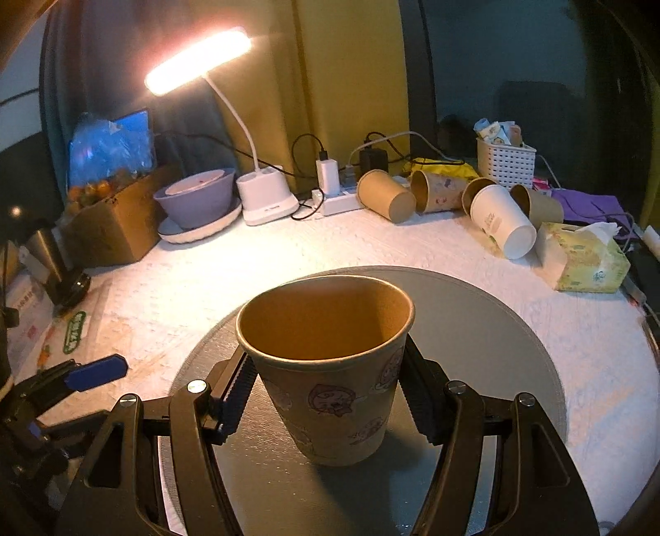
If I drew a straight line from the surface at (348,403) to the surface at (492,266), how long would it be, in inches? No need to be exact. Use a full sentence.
The vector from the surface at (348,403) to the surface at (492,266) has a length of 10 in.

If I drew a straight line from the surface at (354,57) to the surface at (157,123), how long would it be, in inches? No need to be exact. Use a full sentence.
The vector from the surface at (354,57) to the surface at (157,123) has a length of 18 in.

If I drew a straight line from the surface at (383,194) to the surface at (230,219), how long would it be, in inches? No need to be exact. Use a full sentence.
The vector from the surface at (383,194) to the surface at (230,219) has a length of 10 in.

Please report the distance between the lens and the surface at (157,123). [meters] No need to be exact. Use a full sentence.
In this image, the depth of the surface at (157,123) is roughly 0.42 m.

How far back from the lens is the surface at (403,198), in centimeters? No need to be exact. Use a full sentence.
The camera is separated from the surface at (403,198) by 35 cm.

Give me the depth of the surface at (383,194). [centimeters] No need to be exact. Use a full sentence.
The estimated depth of the surface at (383,194) from the camera is 36 cm.

